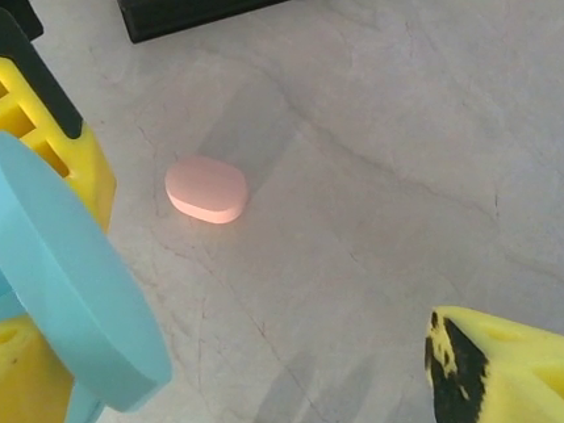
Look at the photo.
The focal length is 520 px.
Operator: How wide is the pink closed case, so I know how far to open the claw?
Robot: 6.1cm
Operator: Guess how far the pink closed case is from the lens.
Robot: 36.1cm
